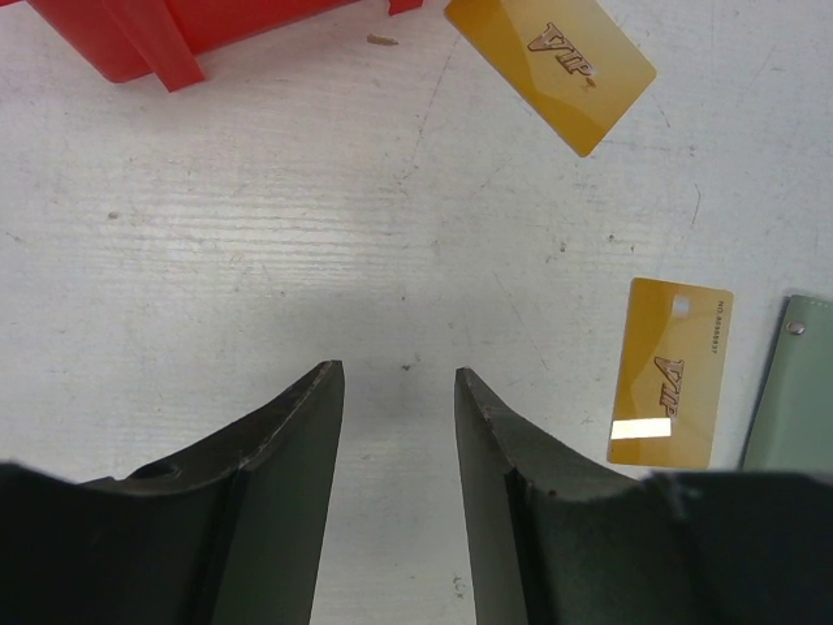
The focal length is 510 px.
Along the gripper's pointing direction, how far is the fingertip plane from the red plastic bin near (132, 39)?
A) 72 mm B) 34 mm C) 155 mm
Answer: A
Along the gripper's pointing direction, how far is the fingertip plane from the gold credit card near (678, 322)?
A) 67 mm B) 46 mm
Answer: A
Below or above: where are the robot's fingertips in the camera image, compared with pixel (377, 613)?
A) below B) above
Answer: B
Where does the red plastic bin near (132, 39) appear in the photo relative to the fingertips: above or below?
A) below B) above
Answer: B
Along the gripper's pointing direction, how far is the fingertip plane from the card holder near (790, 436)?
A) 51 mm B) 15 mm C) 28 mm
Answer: C
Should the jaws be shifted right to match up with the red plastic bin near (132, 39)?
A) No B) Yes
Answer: A
